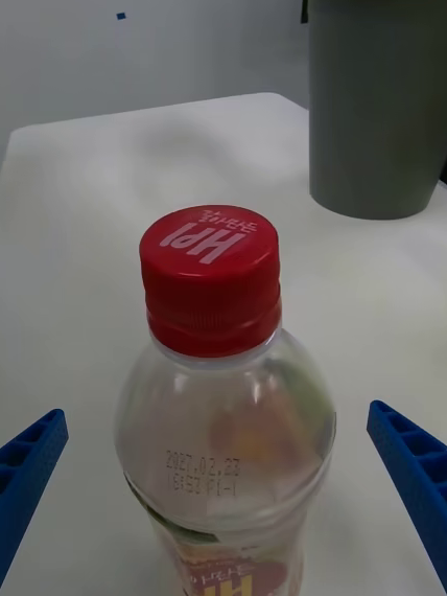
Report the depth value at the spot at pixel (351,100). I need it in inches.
16.7 in.
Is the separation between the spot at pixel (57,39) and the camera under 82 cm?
no
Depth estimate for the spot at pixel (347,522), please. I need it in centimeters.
Approximately 24.0 cm.
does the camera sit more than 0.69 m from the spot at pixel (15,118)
yes
